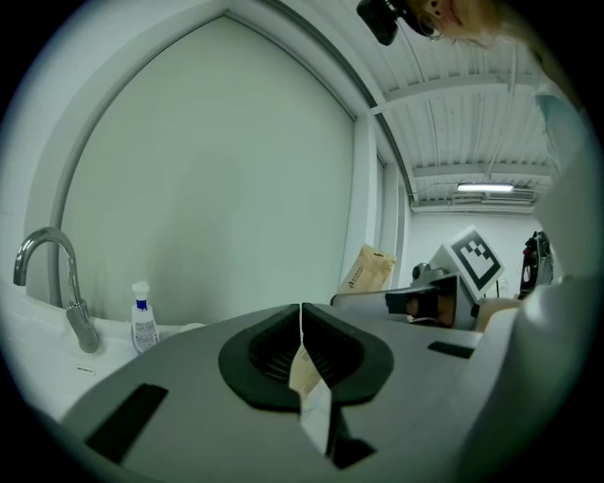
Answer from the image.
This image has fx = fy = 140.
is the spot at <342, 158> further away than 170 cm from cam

no

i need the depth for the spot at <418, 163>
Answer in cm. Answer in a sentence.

From the viewpoint of this photo, the spot at <418, 163> is 186.9 cm away.

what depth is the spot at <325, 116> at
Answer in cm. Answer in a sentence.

Along the camera's viewing axis, the spot at <325, 116> is 87.0 cm out.

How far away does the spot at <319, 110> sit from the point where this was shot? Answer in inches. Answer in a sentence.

The spot at <319, 110> has a depth from the camera of 32.4 in.

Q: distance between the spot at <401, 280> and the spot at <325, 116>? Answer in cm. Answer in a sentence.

The straight-line distance between the spot at <401, 280> and the spot at <325, 116> is 274.2 cm.

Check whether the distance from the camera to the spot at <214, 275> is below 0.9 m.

yes

